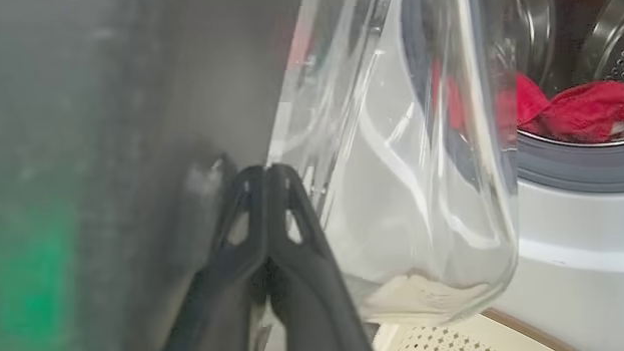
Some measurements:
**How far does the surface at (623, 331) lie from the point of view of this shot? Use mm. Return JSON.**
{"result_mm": 536}

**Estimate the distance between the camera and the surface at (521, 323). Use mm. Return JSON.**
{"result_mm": 584}

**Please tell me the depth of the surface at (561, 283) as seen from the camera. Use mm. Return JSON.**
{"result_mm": 549}

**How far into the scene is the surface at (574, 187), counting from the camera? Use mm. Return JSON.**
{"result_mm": 511}

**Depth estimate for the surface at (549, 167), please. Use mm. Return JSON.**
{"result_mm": 514}

